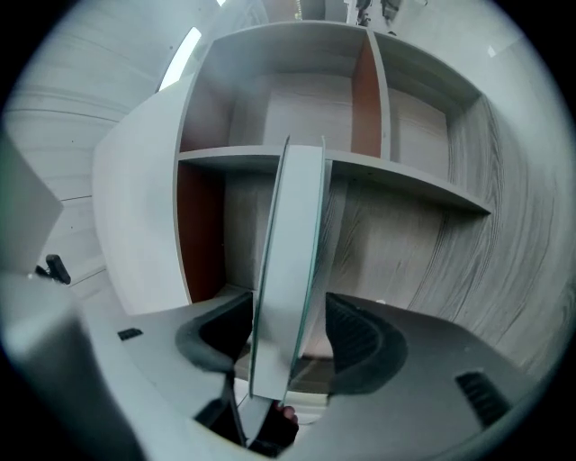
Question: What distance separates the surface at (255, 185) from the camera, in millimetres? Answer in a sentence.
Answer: In this image, the depth of the surface at (255, 185) is roughly 279 mm.

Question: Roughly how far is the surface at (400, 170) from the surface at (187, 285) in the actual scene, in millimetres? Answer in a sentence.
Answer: The 3D distance between the surface at (400, 170) and the surface at (187, 285) comes to 366 mm.

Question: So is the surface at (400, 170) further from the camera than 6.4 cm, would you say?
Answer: Yep

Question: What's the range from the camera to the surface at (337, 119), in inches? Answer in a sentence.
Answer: From where the picture was taken, the surface at (337, 119) is about 8.6 in away.

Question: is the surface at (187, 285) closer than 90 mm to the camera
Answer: Nope

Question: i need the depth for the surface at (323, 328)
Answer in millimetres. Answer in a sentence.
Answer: From the viewpoint of this photo, the surface at (323, 328) is 340 mm away.

